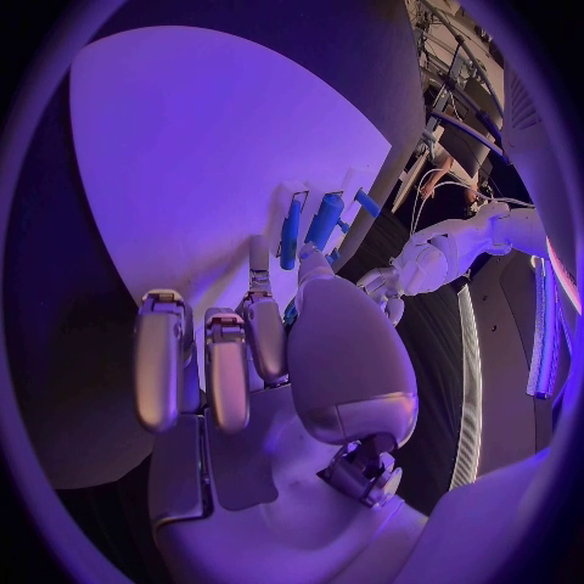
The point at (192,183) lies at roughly 2.6 inches from the camera.
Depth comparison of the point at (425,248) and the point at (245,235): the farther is the point at (425,248).
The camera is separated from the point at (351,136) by 5.1 inches.
